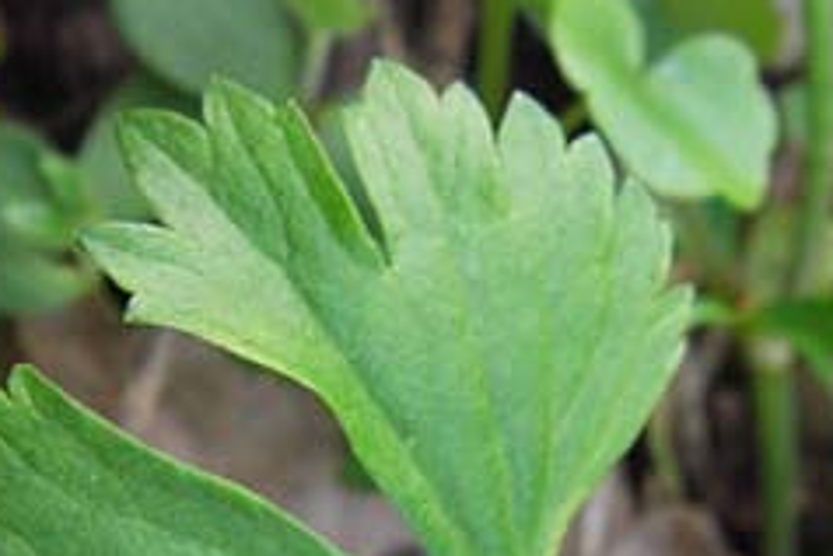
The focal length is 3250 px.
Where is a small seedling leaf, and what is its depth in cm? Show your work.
Position in the image: (666, 99)
Edges: (558, 1), (764, 187)
Apparent span = sqrt((764 - 558)**2 + (187 - 1)**2) = 278 px
True span ~ 1.5 cm
Depth = focal length * true span / apparent span = 3250 * 1.5 / 278 = 17.5 cm
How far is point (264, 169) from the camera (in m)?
0.156
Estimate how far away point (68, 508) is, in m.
0.154
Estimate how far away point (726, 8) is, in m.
0.197
